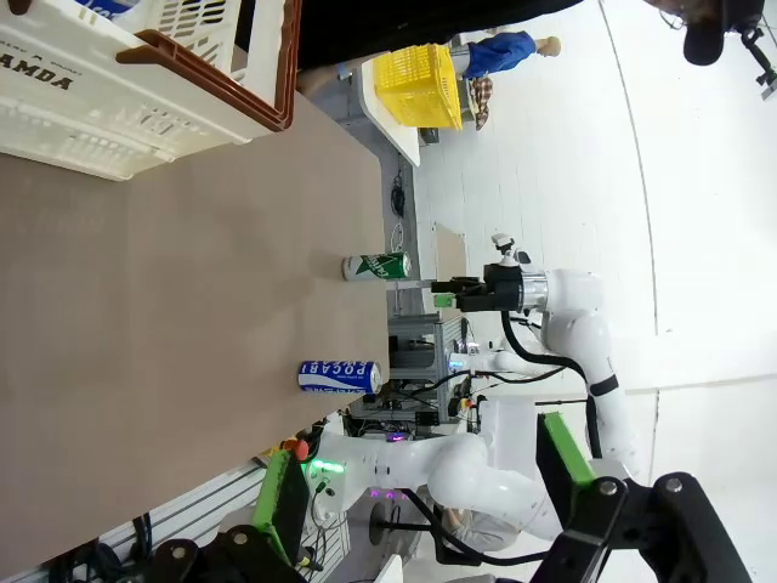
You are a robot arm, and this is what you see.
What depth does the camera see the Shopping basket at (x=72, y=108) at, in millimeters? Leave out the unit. 217
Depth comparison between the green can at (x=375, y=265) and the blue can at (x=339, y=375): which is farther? green can
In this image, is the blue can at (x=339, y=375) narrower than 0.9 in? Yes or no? no
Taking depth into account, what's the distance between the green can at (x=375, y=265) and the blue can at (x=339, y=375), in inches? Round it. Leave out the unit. 11
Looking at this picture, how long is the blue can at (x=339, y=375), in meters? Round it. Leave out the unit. 0.14
